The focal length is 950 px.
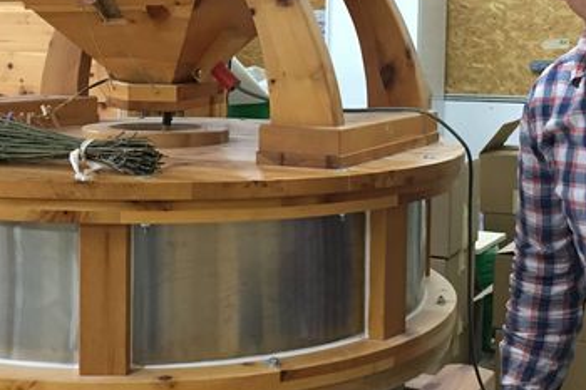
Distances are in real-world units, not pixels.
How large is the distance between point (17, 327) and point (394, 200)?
70 centimetres

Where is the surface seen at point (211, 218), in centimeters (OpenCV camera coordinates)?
(-13, 4, 158)

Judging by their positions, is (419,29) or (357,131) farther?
(419,29)

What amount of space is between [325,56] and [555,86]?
41cm

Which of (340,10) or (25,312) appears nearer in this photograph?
(25,312)

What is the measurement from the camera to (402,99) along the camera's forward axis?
7.54 ft

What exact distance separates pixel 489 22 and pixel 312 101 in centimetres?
517

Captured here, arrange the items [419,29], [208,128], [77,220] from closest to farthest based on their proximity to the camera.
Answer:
[77,220] → [208,128] → [419,29]

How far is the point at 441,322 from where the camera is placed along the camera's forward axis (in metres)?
1.96

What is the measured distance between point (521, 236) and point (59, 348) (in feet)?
2.76

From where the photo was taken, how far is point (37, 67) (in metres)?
3.60

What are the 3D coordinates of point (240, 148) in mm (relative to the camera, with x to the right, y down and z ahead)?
(-112, -100, 2026)

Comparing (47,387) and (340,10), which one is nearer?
(47,387)

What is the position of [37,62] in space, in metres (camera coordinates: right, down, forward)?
(-0.96, -0.50, 3.59)

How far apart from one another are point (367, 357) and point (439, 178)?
0.38 m

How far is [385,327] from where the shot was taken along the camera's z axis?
5.94 ft

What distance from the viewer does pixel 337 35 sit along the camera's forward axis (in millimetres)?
6382

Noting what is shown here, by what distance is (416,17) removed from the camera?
20.5 feet

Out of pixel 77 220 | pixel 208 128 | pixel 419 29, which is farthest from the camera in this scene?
pixel 419 29

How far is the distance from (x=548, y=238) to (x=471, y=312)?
2.47 feet

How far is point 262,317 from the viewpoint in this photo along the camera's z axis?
1698 millimetres

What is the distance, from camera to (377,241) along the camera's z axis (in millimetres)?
1774

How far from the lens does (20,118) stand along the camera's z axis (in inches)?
86.1
